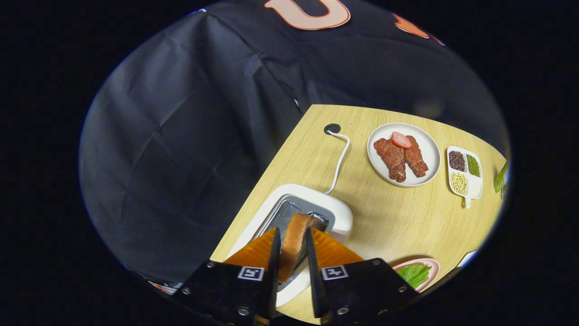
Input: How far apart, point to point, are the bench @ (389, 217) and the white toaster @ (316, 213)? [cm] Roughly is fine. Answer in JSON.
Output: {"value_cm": 21}
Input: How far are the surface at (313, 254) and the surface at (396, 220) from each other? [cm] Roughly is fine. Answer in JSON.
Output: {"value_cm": 26}
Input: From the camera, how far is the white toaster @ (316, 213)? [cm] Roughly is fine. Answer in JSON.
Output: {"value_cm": 17}
